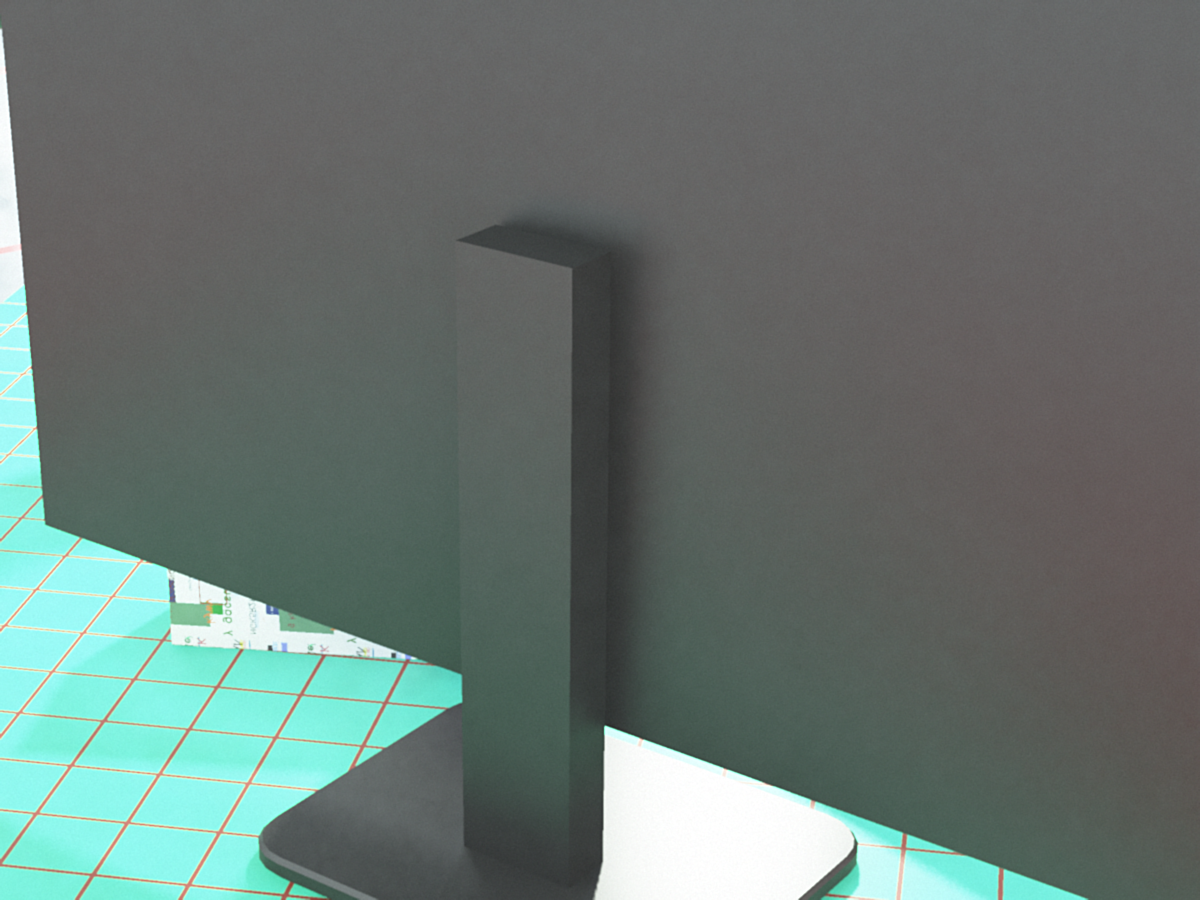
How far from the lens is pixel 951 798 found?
2.975 ft

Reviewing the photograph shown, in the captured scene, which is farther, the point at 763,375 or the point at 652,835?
the point at 652,835

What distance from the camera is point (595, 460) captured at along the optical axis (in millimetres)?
943

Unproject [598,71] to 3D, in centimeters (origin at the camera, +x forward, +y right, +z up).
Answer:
(89.6, -0.1, 14.0)

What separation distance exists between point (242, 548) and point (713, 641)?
0.253m

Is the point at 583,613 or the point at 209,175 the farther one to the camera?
the point at 209,175

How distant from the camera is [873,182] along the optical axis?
84.2cm

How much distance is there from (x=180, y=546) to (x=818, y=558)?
0.348 meters

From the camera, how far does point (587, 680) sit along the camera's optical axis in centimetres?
97.7

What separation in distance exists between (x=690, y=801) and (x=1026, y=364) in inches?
12.57

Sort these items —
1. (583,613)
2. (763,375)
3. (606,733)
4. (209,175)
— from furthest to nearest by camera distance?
(606,733) → (209,175) → (583,613) → (763,375)

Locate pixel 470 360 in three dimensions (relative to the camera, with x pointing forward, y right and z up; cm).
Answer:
(94.2, -5.0, 3.5)

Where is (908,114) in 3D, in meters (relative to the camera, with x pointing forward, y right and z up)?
(0.825, 0.105, 0.114)

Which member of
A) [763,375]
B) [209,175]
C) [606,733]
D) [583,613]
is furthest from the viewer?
[606,733]

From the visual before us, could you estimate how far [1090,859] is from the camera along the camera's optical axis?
87.9cm

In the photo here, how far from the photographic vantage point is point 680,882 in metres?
1.009

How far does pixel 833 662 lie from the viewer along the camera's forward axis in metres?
0.919

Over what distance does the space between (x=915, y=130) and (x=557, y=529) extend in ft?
0.724

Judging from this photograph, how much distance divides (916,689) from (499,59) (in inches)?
11.19

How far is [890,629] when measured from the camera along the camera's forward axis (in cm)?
89.8

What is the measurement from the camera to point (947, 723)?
2.942ft

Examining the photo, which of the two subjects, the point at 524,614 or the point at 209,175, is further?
the point at 209,175

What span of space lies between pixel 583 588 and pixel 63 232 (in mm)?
315
